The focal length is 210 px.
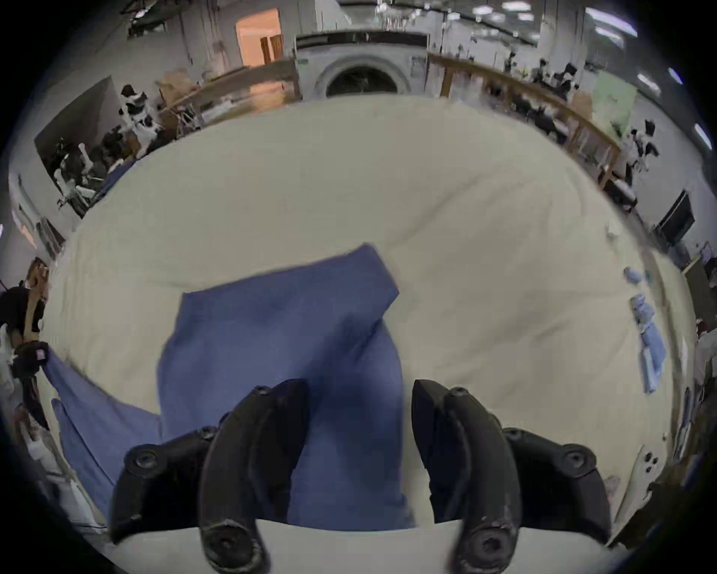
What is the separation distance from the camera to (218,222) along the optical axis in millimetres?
198

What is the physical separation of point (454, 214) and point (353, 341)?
151mm

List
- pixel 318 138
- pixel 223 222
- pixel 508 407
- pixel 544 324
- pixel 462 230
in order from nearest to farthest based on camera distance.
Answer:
1. pixel 508 407
2. pixel 544 324
3. pixel 462 230
4. pixel 223 222
5. pixel 318 138

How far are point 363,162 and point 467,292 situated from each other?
194 millimetres

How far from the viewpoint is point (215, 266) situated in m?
0.169

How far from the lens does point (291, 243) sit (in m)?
0.175

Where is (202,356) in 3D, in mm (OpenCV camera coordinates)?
(-122, 54, 133)

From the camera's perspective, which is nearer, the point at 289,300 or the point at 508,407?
the point at 508,407

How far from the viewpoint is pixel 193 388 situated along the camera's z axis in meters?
0.120

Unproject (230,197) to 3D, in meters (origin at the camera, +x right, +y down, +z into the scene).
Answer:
(-0.157, -0.110, 0.218)

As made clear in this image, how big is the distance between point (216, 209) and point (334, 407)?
244mm

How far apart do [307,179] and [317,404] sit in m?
0.222

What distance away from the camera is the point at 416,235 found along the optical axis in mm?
173

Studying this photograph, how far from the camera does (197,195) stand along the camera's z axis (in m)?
0.232

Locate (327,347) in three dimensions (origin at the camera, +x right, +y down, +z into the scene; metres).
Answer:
(-0.020, 0.039, 0.133)

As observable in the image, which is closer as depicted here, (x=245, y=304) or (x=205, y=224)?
(x=245, y=304)

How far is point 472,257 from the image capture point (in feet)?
0.528

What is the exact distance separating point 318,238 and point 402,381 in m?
0.128

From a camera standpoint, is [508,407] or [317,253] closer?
[508,407]

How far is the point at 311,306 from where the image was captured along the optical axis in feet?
0.606

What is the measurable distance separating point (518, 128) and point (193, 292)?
0.747 m

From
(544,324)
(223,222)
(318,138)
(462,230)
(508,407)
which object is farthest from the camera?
(318,138)

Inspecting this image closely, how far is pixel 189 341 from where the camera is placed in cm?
13.4
